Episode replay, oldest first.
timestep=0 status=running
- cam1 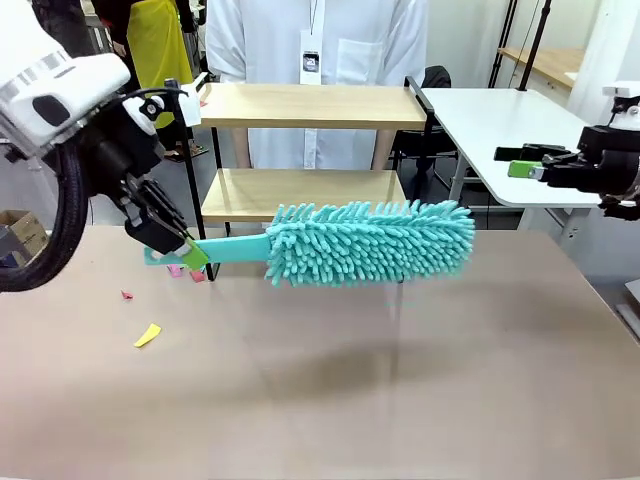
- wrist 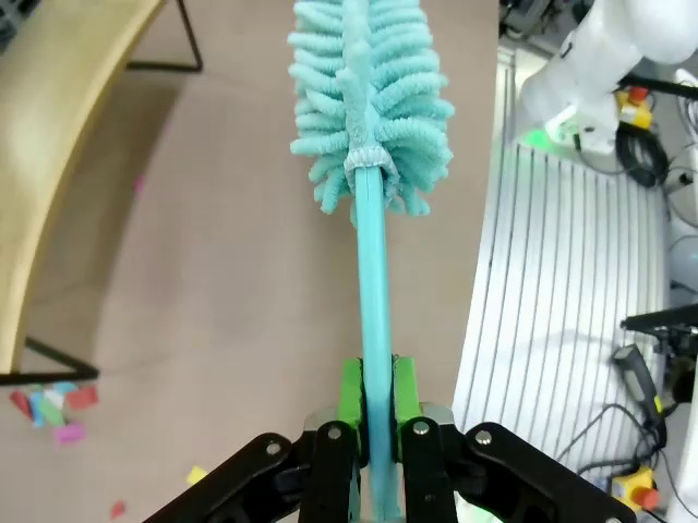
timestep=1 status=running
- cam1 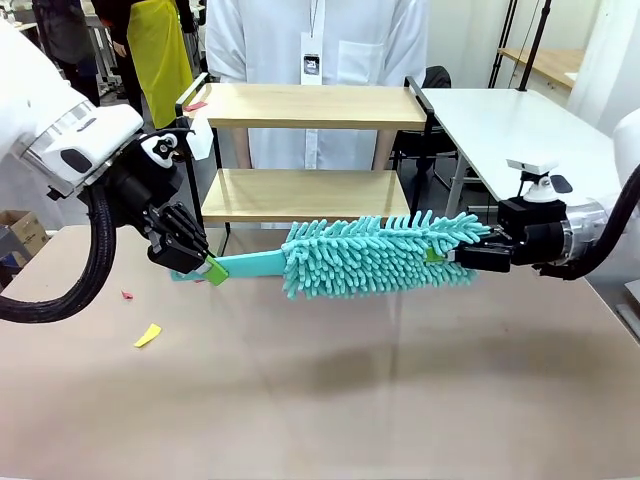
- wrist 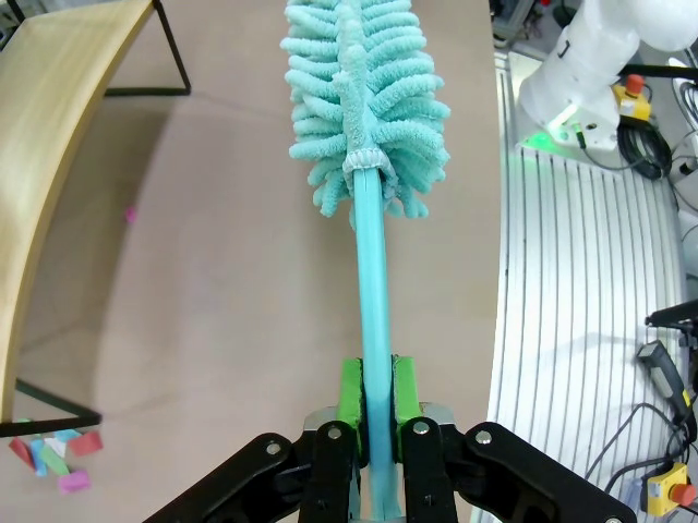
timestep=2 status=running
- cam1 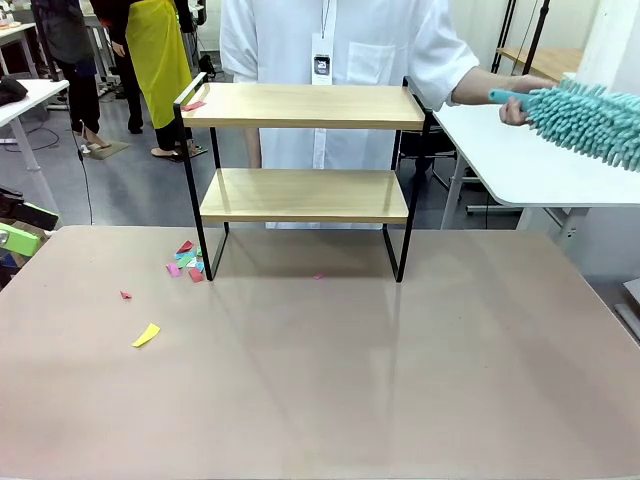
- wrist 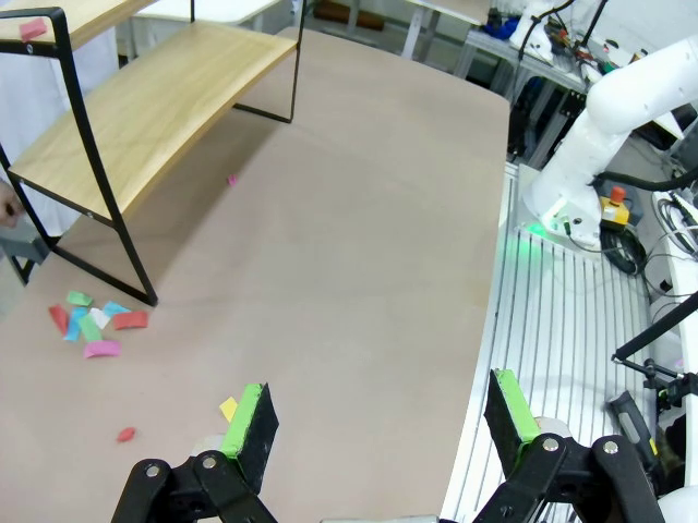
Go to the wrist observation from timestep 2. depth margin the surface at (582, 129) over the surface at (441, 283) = 5.8 in
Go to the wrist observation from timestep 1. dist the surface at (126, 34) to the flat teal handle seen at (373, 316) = 13.3 in
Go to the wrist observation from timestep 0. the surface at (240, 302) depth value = 16.1 in
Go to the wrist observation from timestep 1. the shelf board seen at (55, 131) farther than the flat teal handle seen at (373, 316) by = 4.3 in
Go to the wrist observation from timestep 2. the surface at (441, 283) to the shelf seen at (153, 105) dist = 17.3 in
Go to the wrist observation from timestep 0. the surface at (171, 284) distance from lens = 15.9 in
